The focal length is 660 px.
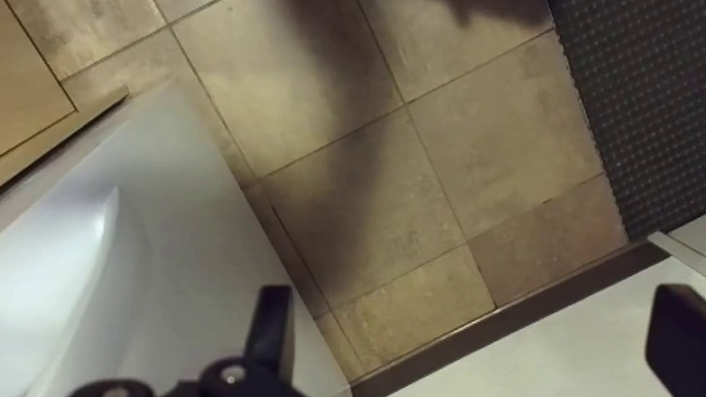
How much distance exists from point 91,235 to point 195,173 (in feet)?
1.459

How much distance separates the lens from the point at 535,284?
1.421 metres

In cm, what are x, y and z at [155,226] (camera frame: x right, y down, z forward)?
(-19.9, 2.9, 66.6)

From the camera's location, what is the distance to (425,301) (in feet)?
4.533

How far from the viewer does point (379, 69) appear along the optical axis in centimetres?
123.2

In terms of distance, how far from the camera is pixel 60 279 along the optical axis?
1.416 ft

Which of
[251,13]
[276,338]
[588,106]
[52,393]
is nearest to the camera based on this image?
[276,338]

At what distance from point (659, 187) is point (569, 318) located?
1.146 feet

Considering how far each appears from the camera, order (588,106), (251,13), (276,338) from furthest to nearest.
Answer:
(588,106) → (251,13) → (276,338)

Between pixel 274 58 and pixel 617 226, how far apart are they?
2.642 feet

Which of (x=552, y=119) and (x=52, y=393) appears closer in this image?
(x=52, y=393)

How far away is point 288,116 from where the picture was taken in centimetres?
122.9

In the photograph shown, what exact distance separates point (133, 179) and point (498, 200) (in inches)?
33.43

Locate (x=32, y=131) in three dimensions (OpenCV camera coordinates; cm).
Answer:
(-45.4, -9.4, 94.5)

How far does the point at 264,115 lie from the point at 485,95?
421mm

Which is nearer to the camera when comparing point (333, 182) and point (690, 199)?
point (333, 182)

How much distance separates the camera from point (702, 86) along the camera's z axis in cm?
140.4

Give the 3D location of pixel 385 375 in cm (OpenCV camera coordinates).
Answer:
(7.2, 39.0, 143.0)

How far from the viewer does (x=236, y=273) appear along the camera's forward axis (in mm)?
907

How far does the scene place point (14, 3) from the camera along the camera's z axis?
1110mm

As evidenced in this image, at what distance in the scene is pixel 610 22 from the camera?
132.6 centimetres

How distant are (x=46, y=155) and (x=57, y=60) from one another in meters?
0.467

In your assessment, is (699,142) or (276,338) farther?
(699,142)
